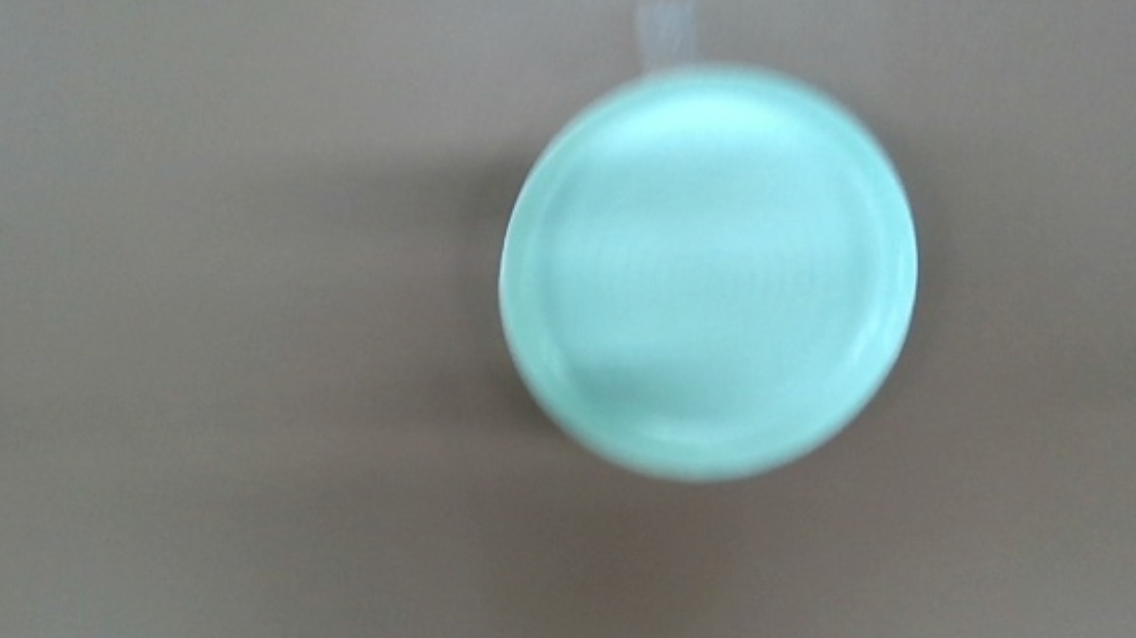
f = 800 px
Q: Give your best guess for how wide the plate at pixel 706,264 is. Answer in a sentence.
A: It measures about 18.8 centimetres.
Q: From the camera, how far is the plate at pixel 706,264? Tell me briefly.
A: 36.5 centimetres, roughly.
